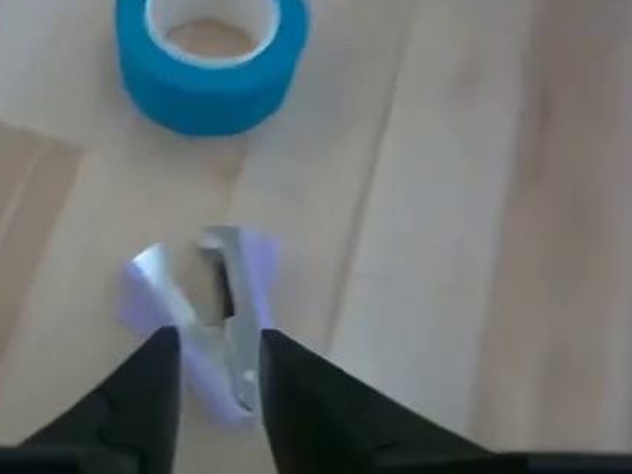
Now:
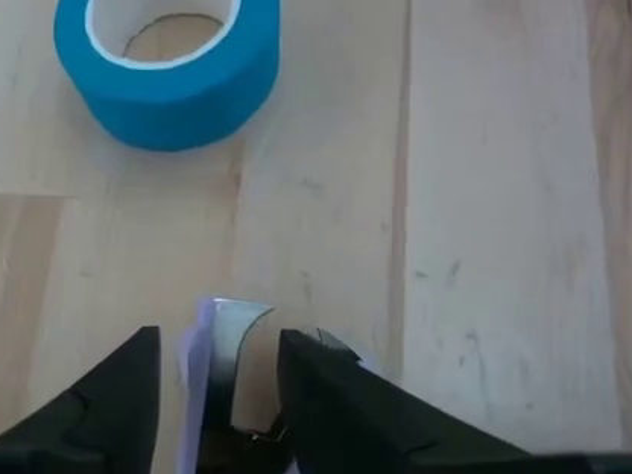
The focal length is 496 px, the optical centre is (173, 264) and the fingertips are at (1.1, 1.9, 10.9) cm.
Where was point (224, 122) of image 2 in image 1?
[236, 123]
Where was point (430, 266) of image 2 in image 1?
[369, 271]
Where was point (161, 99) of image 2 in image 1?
[192, 89]
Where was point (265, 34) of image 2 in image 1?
[284, 63]
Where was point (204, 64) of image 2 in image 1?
[233, 72]
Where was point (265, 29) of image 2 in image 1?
[285, 60]
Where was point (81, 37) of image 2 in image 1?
[138, 15]
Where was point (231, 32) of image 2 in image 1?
[262, 54]
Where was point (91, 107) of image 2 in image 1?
[127, 78]
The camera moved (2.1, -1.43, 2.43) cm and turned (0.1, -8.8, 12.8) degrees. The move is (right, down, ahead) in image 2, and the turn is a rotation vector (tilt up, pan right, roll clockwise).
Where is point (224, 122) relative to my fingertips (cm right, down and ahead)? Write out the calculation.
Same point in image 1: (236, 123)
Lens distortion: small
Without the rotation = (236, 123) rotated by (-0.1, 8.8, -12.8) degrees = (281, 101)
Shift in x = 281 − 224 = 57 px
Pixels from centre = 281 − 173 = 108 px
Depth = (focal length × move right − pixels from centre × move ahead) ÷ shift = (496 × 2.1 − 108 × 2.43) ÷ 57 = (1041.6 − 262.44) ÷ 57 = 779.16 ÷ 57 = 13.7 cm
Right of the camera = (x − centre x) × depth ÷ focal length = (224 − 173) × 13.7 ÷ 496 = 1.4 cm
Down from the camera = (y − centre y) × depth ÷ focal length = (122 − 264) × 13.7 ÷ 496 = -3.9 cm
Offset = (right, down, depth) − fingertips = (1.4, -3.9, 13.7) − (1.1, 1.9, 10.9) = (0.3, -5.8, 2.8) cm
Between the fingers? no
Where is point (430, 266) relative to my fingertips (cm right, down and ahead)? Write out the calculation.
Same point in image 1: (369, 271)
Lens distortion: small
Without the rotation = (369, 271) rotated by (-0.1, 8.8, -12.8) degrees = (459, 217)
Shift in y = 217 − 266 = -49 px
Pixels from centre = 217 − 264 = -47 px
Depth = (focal length × move down − pixels from centre × move ahead) ÷ shift = (496 × (-1.43) − (-47) × 2.43) ÷ (-49) = (-709.28 − (-114.21)) ÷ (-49) = -595.07 ÷ (-49) = 12.1 cm
Right of the camera = (x − centre x) × depth ÷ focal length = (430 − 173) × 12.1 ÷ 496 = 6.3 cm
Down from the camera = (y − centre y) × depth ÷ focal length = (266 − 264) × 12.1 ÷ 496 = 0.0 cm
Offset = (right, down, depth) − fingertips = (6.3, 0.0, 12.1) − (1.1, 1.9, 10.9) = (5.2, -1.9, 1.2) cm
Between the fingers? no
